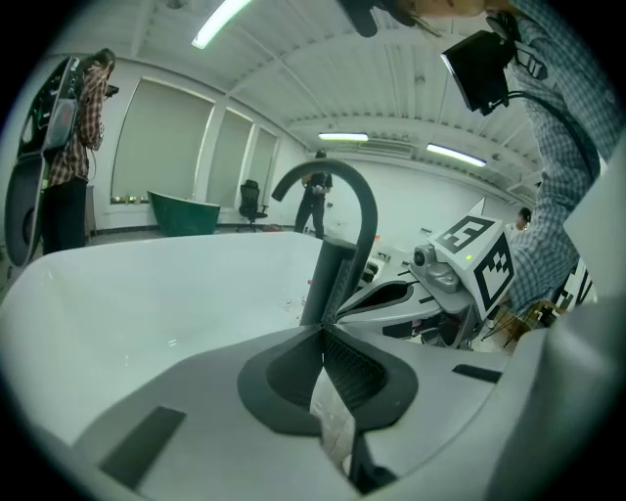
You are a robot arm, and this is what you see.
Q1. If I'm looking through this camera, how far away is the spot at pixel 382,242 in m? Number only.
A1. 3.99

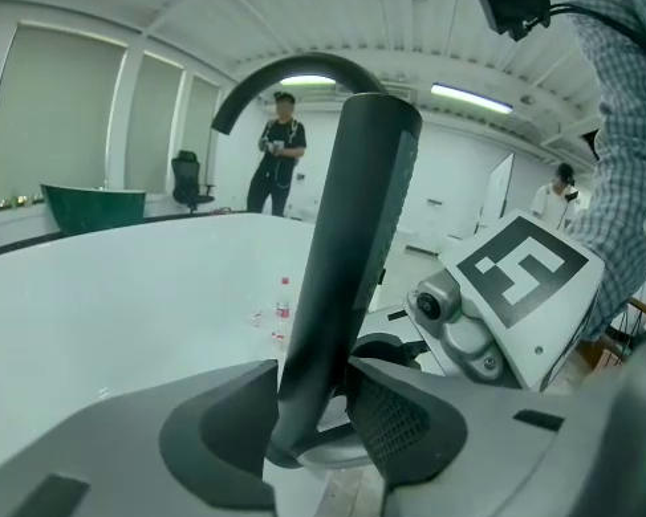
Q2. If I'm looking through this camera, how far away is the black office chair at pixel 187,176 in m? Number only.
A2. 2.76

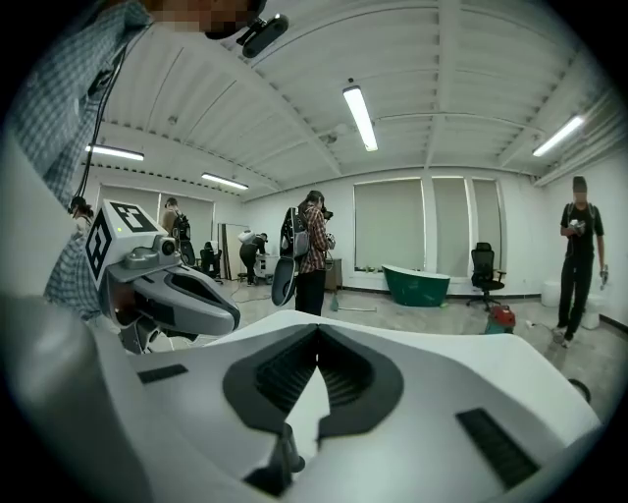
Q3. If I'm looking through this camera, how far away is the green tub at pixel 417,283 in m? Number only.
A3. 2.29

